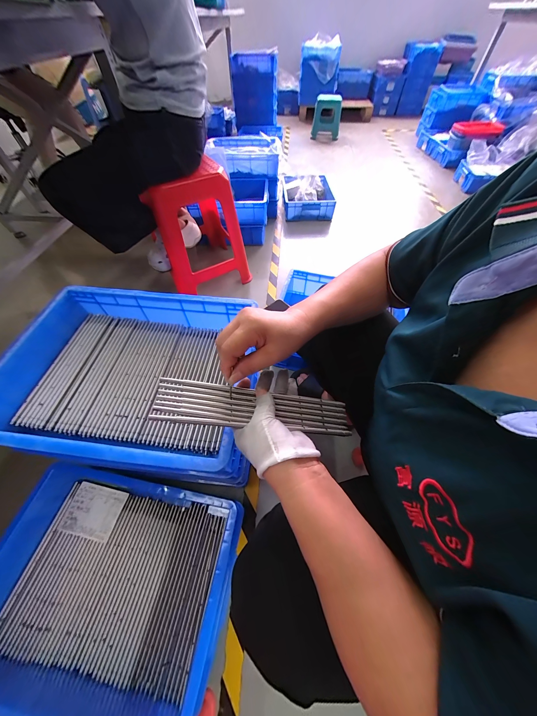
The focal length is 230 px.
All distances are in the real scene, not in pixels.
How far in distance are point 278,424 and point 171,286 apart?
3.334 feet

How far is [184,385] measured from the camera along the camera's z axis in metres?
0.29

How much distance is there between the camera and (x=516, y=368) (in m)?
0.14

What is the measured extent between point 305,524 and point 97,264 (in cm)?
150.1

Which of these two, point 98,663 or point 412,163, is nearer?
point 98,663

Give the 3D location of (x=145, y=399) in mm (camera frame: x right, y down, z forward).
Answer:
(-221, 75, 411)

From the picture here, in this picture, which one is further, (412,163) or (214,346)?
(412,163)

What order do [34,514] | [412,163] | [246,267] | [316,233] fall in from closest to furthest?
[34,514] → [246,267] → [316,233] → [412,163]

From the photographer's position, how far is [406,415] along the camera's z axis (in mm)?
201

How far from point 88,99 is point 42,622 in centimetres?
289.6

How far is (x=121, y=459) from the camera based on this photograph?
0.29 meters

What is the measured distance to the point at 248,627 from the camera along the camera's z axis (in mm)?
476

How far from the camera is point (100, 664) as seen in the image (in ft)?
1.26

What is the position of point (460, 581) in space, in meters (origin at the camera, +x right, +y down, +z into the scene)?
(0.120, 0.139, 0.142)

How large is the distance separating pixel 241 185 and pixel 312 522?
1534 millimetres

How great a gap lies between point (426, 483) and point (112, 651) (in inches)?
23.95

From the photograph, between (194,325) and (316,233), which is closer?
(194,325)

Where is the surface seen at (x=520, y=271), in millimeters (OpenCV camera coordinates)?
(151, -52, 136)

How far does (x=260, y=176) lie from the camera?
1258 mm

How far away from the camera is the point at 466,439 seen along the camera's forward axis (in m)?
0.15

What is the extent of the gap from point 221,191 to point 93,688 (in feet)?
3.96

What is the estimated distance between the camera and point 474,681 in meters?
0.13

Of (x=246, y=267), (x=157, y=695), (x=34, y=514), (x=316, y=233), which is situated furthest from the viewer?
(x=316, y=233)
